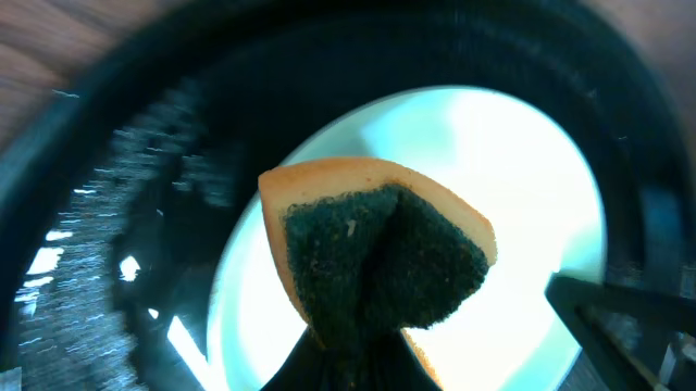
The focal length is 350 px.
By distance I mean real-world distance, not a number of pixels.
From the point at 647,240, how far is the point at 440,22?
0.613 feet

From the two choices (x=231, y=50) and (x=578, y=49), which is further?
(x=578, y=49)

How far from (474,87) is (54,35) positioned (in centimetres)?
15.7

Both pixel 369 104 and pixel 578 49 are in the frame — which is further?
pixel 578 49

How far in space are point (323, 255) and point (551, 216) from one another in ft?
0.551

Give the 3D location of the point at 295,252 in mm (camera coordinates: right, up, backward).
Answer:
(-11, -11, -69)

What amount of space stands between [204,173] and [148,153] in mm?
20

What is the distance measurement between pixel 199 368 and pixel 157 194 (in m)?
0.075

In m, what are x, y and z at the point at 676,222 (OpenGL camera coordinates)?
(0.200, -0.016, -0.214)

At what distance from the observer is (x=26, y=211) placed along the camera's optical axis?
4.59 inches

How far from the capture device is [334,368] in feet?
0.219

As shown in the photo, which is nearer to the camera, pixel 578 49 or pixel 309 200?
pixel 309 200

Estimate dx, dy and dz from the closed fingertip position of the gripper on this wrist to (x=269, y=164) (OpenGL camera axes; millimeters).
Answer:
(-31, 46, -43)

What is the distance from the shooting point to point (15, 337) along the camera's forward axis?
124mm

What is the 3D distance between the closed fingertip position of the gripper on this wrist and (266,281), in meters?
0.059

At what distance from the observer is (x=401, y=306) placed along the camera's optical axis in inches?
2.83

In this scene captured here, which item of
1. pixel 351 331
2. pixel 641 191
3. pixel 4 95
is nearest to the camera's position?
pixel 351 331

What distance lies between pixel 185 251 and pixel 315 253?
8.7 cm

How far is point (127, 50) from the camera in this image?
117 mm

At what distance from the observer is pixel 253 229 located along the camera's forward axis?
141 millimetres

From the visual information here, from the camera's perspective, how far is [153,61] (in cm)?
11.9

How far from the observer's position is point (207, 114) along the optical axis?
12.8cm

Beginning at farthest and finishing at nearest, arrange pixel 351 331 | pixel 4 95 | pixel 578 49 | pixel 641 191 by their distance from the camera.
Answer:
pixel 641 191 → pixel 578 49 → pixel 4 95 → pixel 351 331

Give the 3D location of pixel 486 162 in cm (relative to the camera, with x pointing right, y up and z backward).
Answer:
(6.7, 1.7, -17.3)

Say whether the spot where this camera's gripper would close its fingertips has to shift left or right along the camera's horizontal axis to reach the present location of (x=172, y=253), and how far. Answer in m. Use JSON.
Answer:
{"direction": "left", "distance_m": 0.067}

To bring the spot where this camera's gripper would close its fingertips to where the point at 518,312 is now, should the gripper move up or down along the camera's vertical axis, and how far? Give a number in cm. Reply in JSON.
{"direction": "down", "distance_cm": 3.2}

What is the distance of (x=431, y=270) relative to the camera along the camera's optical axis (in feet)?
0.232
